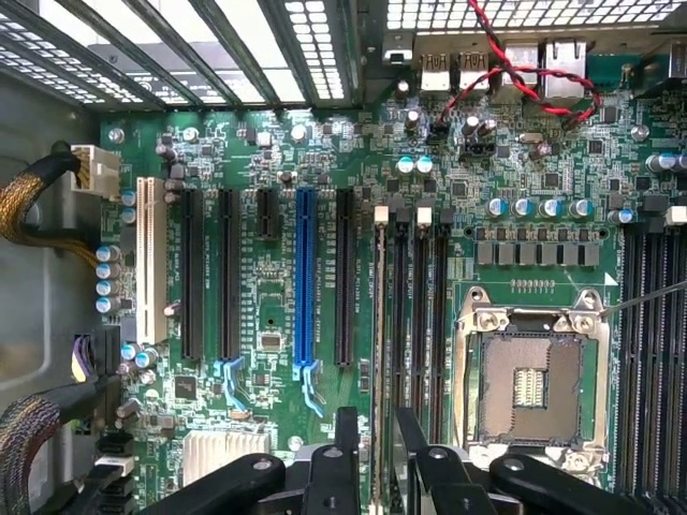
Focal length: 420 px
Query: Find the depth of the surface at (574, 336). Answer in m. Just the number.
Result: 0.212
Query: Estimate the distance that separates the ram @ (378, 355) and the empty processor socket @ (528, 380). Answer in m. Just the number.
Result: 0.078
Query: Distance of the ram @ (378, 355) from the lens (m)? Just the number.
Result: 0.221
Query: What's the camera's distance to the empty processor socket @ (528, 380) (m)? Just the number.
Result: 0.215
Query: How far does the surface at (574, 336) sit from the surface at (516, 435) (m)? Just the number.
Result: 0.059
Query: How far would I have to move to get from the surface at (293, 435) to the surface at (601, 115) in a straight line (m)? Just the number.
Result: 0.230
